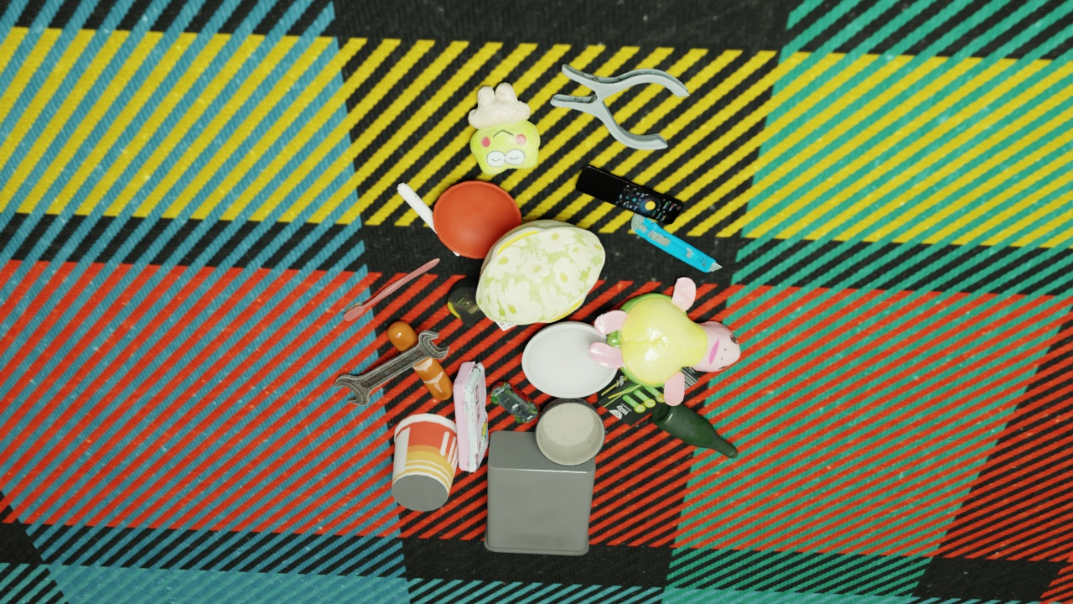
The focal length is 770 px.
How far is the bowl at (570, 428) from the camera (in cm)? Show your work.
Edge pixels: (535, 432), (605, 432)
Actual size across the line of sight ≈ 11.6 cm
Size in pixels = 605 - 535 = 70 px
Depth = focal length × actual size / size in pixels = 770 × 11.6 / 70 = 127.6 cm
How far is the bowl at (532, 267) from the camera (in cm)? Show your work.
Edge pixels: (479, 272), (601, 272)
Actual size across the line of sight ≈ 16.9 cm
Size in pixels = 601 - 479 = 122 px
Depth = focal length × actual size / size in pixels = 770 × 16.9 / 122 = 106.7 cm
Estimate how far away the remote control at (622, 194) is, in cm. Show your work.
Edge pixels: (579, 174), (679, 215)
Actual size across the line of sight ≈ 14.6 cm
Size in pixels = √((679 - 579)² + (215 - 174)²) = 108 px
Depth = focal length × actual size / size in pixels = 770 × 14.6 / 108 = 104.1 cm
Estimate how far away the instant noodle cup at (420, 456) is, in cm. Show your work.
Edge pixels: (426, 413), (421, 511)
Actual size across the line of sight ≈ 16.8 cm
Size in pixels = √((426 - 421)² + (511 - 413)²) = 98 px
Depth = focal length × actual size / size in pixels = 770 × 16.8 / 98 = 132.0 cm
